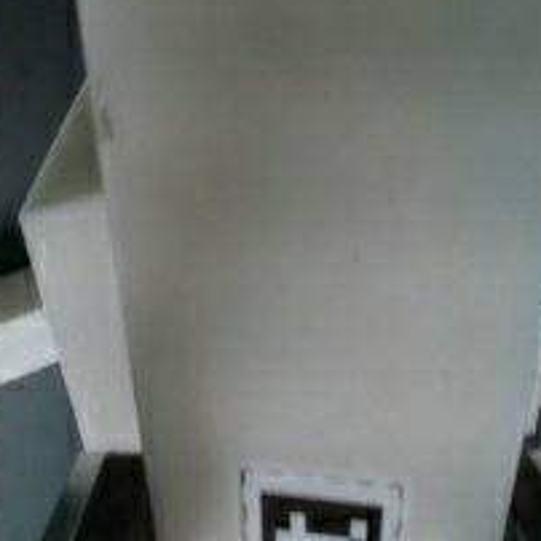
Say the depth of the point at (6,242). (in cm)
About 24.5 cm
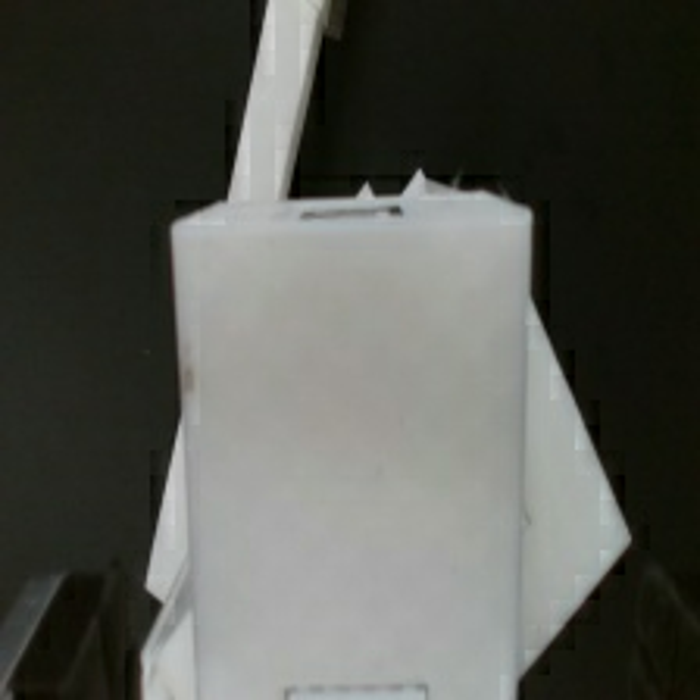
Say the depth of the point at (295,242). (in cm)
About 7.9 cm
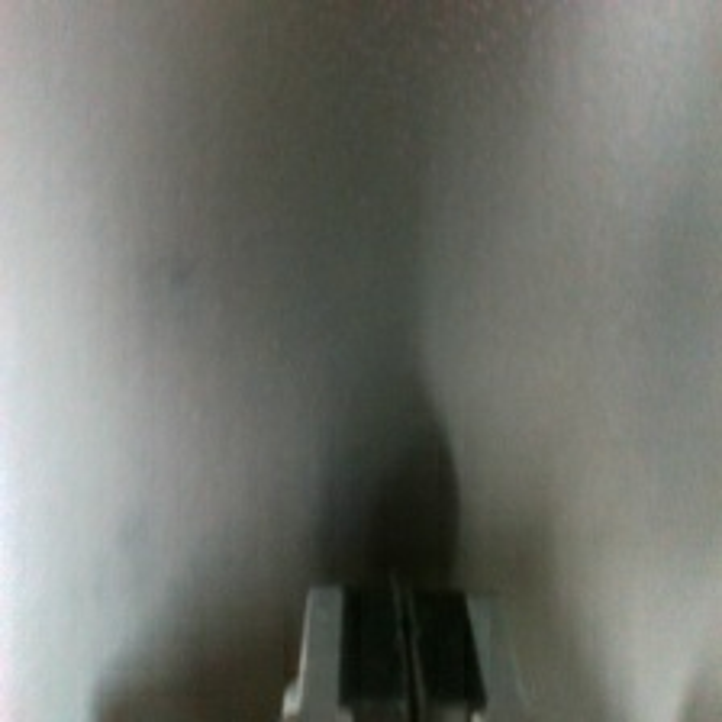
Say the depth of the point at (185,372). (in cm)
About 9.3 cm
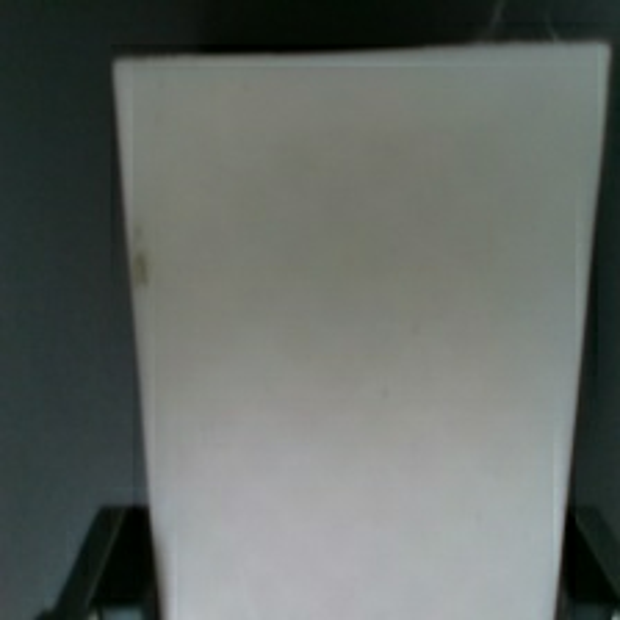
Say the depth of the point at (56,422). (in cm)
About 10.3 cm
